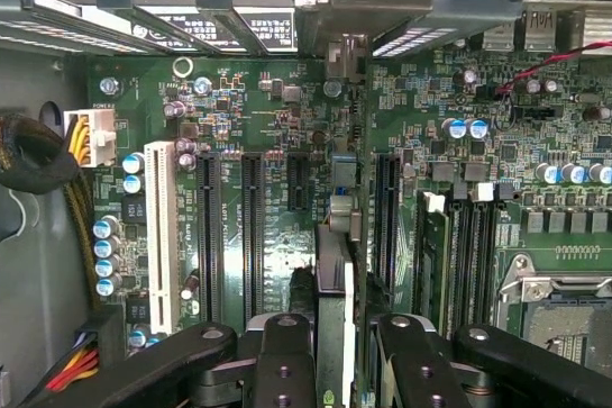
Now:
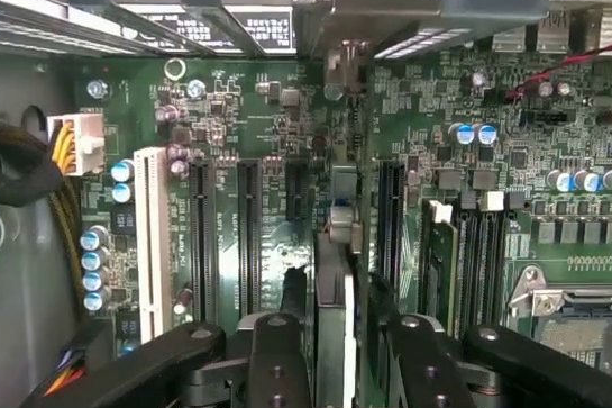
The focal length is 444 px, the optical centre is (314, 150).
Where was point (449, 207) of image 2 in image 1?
[442, 198]
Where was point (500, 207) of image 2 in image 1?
[490, 197]
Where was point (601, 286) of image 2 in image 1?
[587, 273]
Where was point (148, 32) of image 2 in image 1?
[161, 31]
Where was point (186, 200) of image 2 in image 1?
[193, 191]
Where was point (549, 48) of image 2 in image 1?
[537, 48]
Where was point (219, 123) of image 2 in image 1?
[224, 118]
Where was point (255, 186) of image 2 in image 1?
[258, 177]
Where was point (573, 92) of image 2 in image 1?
[560, 89]
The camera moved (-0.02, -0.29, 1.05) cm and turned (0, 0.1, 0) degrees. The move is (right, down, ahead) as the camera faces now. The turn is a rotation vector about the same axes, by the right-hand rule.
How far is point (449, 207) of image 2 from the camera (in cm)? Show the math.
In image 1: (442, 198)
Lens distortion: small
Without the rotation = (442, 198) rotated by (0, -0.1, 0) degrees = (441, 198)
Disparity in y = 198 − 207 = -9 px, too small to triangulate
Depth by eye ≈ 17.8 cm
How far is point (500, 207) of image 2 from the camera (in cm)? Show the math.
In image 1: (490, 197)
Lens distortion: small
Without the rotation = (490, 197) rotated by (0, -0.1, 0) degrees = (489, 197)
Disparity in x = 489 − 500 = -11 px
Pixels from centre = 489 − 314 = 175 px
Depth = (focal length × move right − pixels from centre × move ahead) ÷ disparity = (444 × (-0.02) − 175 × 1.05) ÷ (-11) = (-8.88 − 183.75) ÷ (-11) = -192.63 ÷ (-11) = 17.5 cm
